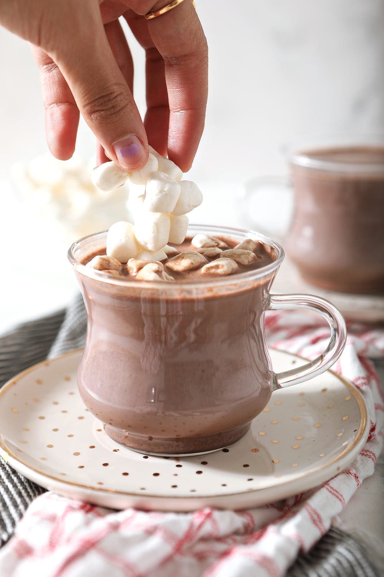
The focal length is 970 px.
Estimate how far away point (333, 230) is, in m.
0.583
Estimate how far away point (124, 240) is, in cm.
40.0
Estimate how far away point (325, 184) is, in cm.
57.8
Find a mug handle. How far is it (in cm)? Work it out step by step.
Pixel: (331, 346)
Endpoints: (309, 378), (311, 295)
Size in pixels = √((311 − 309)² + (378 − 295)²) = 83 px
True size ≈ 3.5 cm
Distance = focal length × true size / size in pixels = 970 × 3.5 / 83 = 40.9 cm
